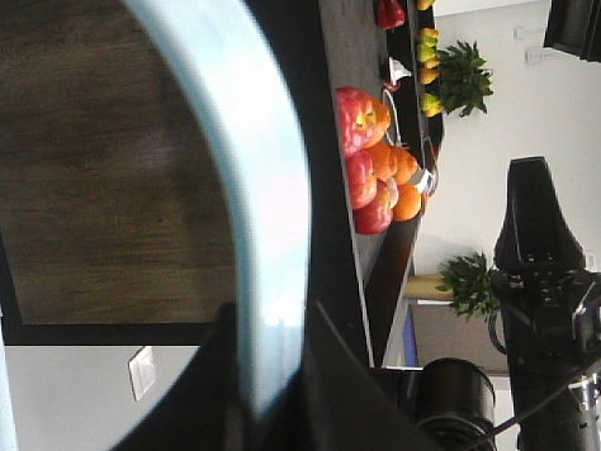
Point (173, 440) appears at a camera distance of 3 inches.
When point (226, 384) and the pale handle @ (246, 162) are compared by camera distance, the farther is point (226, 384).
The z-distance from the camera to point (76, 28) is 34 inches.
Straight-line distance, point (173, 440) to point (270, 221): 1 inch.
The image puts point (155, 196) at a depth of 34 inches.
